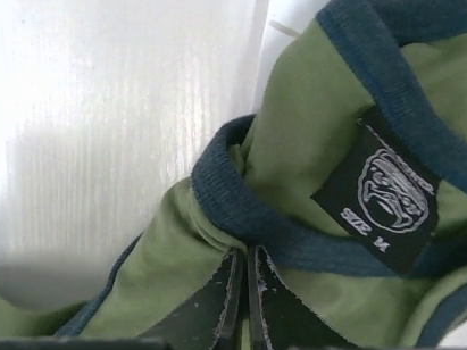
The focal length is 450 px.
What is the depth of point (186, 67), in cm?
17.8
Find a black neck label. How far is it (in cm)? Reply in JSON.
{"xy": [380, 193], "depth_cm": 14.7}
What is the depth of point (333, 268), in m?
0.156
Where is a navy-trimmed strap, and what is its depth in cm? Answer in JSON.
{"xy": [228, 202], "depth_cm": 14.0}
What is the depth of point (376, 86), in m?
0.141
